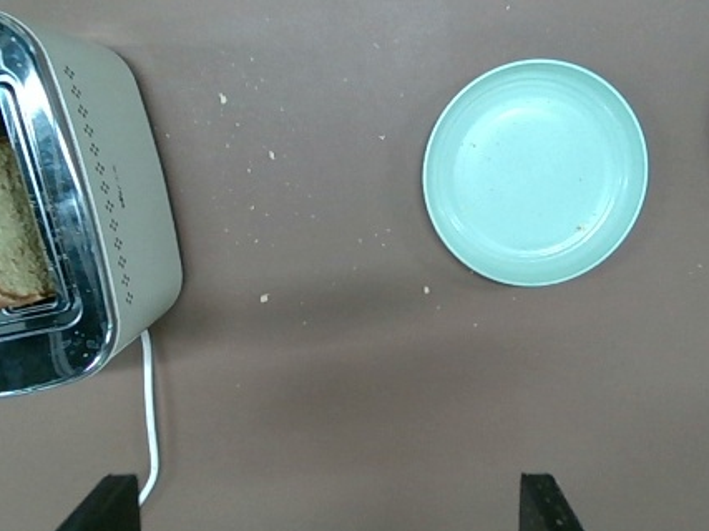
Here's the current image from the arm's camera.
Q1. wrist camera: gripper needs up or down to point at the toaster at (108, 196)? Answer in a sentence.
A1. In the camera picture, the jaws need to travel toward the toaster at (108, 196) by going up.

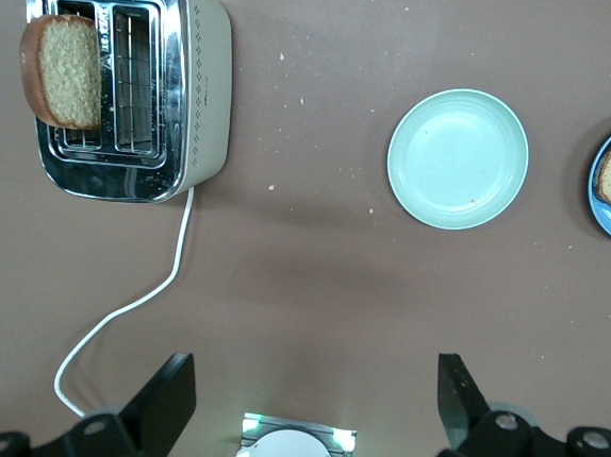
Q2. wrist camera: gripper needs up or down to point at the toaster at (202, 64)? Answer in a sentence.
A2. In the camera picture, the jaws need to travel toward the toaster at (202, 64) by going up.

